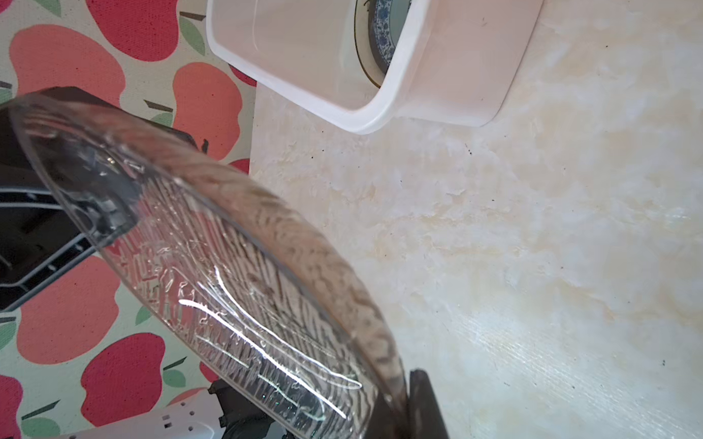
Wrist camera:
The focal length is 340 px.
The z-distance from the camera to the spot at (115, 80) is 25.1 inches.
The camera is separated from the spot at (563, 350) by 11.6 inches.
The spot at (6, 363) and the spot at (599, 198) are 34.5 inches apart.
The distance from the camera to the spot at (634, 364) is 9.9 inches.
From the look of it, the spot at (6, 363) is 25.7 inches from the camera.
